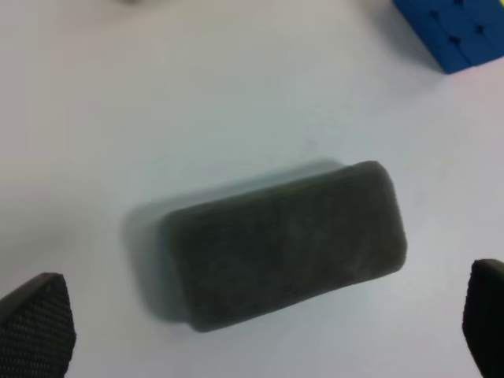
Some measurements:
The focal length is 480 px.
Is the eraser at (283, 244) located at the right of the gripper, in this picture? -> yes
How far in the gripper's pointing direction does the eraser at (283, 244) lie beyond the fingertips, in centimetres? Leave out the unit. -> 9
